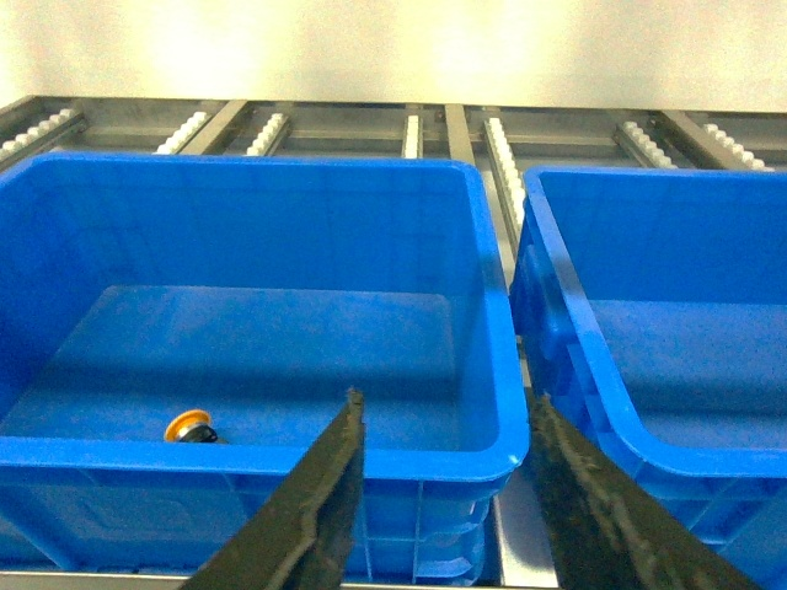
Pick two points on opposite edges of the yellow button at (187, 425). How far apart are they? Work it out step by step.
Physical size ≈ 3.3 cm
Opposite edges: (167, 425), (210, 425)
Size in pixels = 210 - 167 = 43 px
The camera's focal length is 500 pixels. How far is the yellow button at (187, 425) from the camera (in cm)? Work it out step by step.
Distance = focal length * physical size / size in pixels = 500 * 3.3 / 43 = 38.4 cm
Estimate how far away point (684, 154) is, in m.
0.937
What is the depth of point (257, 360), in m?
0.495
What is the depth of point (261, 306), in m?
0.546
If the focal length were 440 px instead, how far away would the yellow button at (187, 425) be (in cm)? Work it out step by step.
Distance = focal length * physical size / size in pixels = 440 * 3.3 / 43 = 33.8 cm
